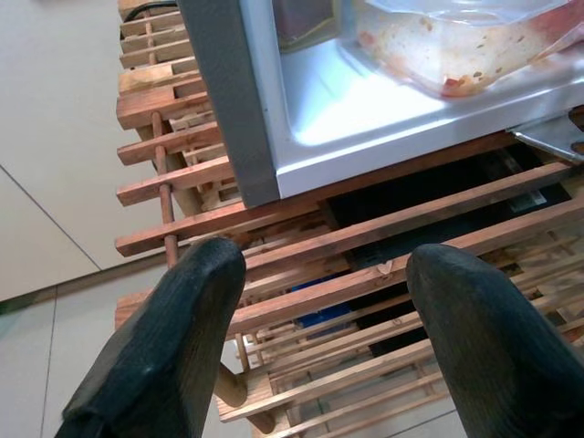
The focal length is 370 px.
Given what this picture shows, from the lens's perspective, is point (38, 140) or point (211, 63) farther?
point (38, 140)

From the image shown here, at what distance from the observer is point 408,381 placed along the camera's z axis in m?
0.702

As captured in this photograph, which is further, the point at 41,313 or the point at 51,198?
the point at 41,313

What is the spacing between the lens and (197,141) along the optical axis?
294mm

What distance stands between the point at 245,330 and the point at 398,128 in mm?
148

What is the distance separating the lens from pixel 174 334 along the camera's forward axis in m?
0.061

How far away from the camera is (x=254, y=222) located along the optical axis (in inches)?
9.69

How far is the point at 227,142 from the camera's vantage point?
0.185 meters

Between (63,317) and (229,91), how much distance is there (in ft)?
3.058

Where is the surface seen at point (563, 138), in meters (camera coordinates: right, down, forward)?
(0.174, -0.053, 0.239)

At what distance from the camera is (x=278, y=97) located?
0.590 ft

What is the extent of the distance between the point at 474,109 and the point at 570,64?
0.240ft

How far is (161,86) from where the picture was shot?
0.342 m

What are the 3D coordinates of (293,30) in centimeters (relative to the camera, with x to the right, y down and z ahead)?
(-0.3, -13.8, 26.6)

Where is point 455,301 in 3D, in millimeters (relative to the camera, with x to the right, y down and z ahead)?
(34, 17, 78)

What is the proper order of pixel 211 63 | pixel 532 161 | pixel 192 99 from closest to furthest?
pixel 211 63 < pixel 532 161 < pixel 192 99

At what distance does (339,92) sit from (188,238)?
13.8cm

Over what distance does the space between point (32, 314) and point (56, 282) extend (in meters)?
0.101

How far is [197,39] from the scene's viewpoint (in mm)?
144

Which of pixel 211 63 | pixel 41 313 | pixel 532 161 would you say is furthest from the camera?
pixel 41 313

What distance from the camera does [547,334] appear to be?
61 millimetres

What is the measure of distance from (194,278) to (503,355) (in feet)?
0.188

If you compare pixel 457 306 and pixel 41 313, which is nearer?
pixel 457 306
